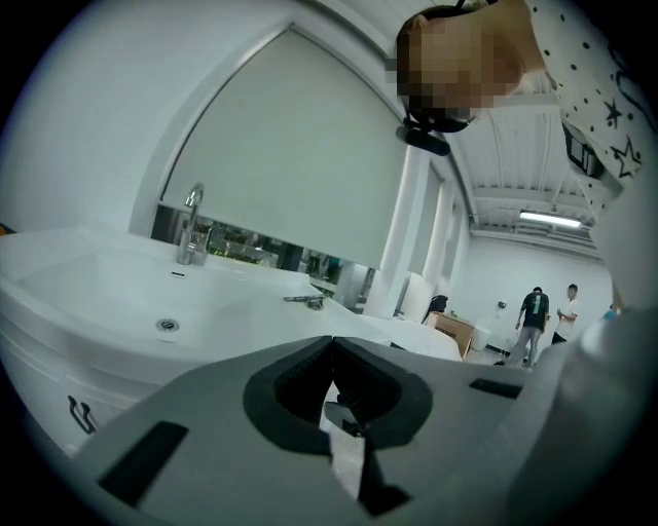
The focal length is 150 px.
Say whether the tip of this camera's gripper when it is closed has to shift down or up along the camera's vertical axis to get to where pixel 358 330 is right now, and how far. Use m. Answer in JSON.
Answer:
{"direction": "down", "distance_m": 0.122}

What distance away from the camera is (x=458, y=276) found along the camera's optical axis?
8.255 ft

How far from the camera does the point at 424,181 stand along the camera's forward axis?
1.286m

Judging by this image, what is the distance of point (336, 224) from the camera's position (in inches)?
38.84

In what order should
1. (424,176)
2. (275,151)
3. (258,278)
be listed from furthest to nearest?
(424,176) > (275,151) > (258,278)

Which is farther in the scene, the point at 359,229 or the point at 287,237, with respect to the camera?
the point at 359,229

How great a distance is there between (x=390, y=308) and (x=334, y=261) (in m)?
0.709

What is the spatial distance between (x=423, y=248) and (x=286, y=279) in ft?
5.888

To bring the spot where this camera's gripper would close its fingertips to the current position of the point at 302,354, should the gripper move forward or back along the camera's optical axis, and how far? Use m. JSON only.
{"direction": "back", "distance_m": 0.039}

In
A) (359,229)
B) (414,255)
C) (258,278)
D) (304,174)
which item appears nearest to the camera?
(258,278)

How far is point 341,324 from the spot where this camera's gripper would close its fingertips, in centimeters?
31.2

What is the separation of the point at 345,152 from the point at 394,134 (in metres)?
0.716

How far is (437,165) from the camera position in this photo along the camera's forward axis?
1.651 metres

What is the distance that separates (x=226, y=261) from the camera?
1.708 feet

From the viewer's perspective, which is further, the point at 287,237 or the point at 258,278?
the point at 287,237

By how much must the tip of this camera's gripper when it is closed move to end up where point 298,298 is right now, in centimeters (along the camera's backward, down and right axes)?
(-37.2, 6.7, -10.2)

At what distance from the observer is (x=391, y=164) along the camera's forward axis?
1188mm

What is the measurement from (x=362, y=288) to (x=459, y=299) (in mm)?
2912

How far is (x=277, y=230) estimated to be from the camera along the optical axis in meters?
0.782

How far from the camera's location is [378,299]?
1288 mm

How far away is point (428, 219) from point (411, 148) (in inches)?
35.00

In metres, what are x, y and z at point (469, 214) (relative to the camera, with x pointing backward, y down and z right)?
(-2.529, -0.971, 2.933)

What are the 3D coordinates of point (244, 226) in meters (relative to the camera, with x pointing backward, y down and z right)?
(-0.686, -0.164, -0.403)

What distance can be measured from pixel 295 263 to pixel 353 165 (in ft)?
2.513

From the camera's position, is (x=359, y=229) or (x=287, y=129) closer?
(x=287, y=129)

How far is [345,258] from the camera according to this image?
1.086m

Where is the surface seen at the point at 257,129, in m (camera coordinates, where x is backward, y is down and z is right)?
(-0.607, -0.658, -0.356)
